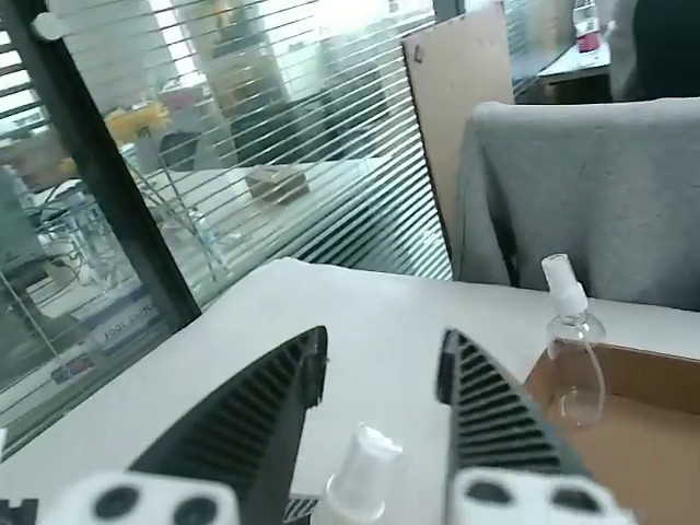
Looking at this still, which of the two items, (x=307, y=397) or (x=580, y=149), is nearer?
(x=307, y=397)

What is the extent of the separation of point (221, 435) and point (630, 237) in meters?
0.478

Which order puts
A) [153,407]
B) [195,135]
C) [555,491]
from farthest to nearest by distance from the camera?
1. [195,135]
2. [153,407]
3. [555,491]

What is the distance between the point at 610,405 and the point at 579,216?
19.1 cm

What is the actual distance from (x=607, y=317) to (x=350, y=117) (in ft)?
2.291

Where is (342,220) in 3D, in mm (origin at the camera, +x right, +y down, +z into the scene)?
(-38, -91, 1051)

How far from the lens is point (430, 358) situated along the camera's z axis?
0.519 m

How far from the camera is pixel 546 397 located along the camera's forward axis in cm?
41.5

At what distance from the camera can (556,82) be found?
1543 mm

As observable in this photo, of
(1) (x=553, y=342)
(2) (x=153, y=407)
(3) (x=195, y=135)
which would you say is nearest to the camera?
(1) (x=553, y=342)

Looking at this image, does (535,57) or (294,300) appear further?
(535,57)

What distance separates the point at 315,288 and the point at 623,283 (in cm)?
39.8

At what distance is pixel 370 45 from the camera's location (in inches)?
41.25

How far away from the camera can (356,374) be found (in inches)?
20.96

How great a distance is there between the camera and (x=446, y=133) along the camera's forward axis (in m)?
1.085

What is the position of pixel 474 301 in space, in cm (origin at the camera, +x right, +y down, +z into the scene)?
(13.3, 4.5, 57.9)

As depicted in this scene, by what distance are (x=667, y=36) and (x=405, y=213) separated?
2.059ft

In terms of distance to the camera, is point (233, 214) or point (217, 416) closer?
point (217, 416)

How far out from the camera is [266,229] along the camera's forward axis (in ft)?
3.000

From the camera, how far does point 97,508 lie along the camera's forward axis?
0.070m

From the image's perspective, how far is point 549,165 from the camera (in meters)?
0.495

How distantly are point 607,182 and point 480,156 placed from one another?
141 millimetres

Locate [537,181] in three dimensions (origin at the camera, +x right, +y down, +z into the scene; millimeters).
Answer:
(184, -85, 515)
